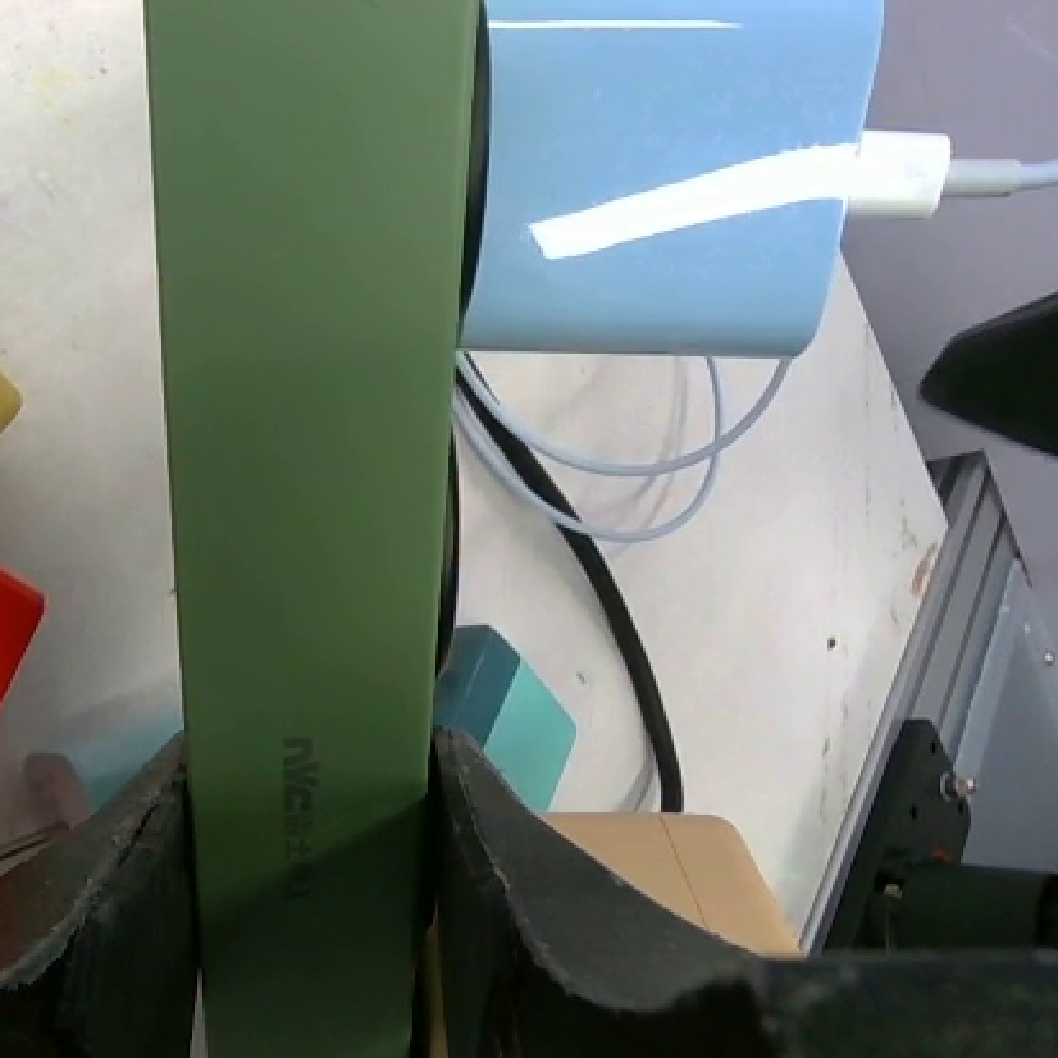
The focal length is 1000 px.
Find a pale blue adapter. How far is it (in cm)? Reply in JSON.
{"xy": [677, 96], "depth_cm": 10.5}
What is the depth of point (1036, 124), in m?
0.464
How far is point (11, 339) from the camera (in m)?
0.200
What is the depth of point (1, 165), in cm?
20.2
